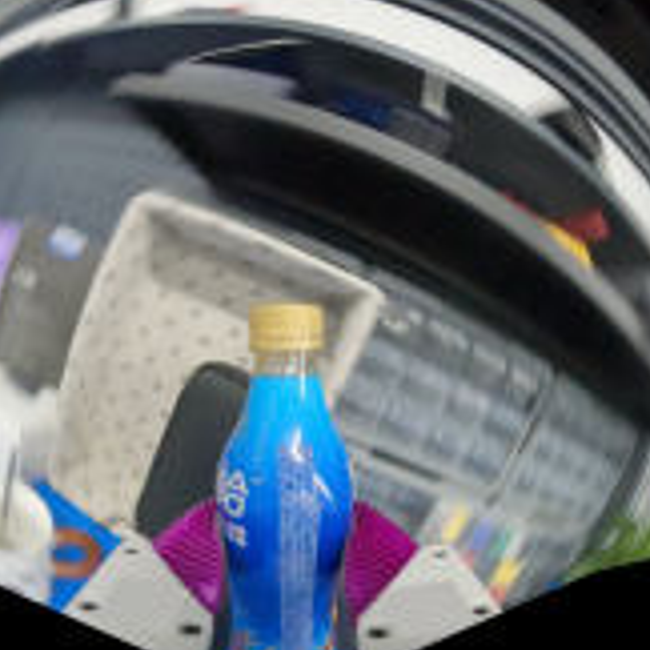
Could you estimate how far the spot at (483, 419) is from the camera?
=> ~38.9 cm
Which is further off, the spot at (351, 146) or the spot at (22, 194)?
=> the spot at (22, 194)
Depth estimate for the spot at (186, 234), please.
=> ~34.8 cm
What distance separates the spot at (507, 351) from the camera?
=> ~38.7 cm
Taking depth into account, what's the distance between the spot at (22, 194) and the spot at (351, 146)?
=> ~82.3 cm
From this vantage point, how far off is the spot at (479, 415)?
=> ~38.9 cm
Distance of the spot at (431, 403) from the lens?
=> ~38.9 cm
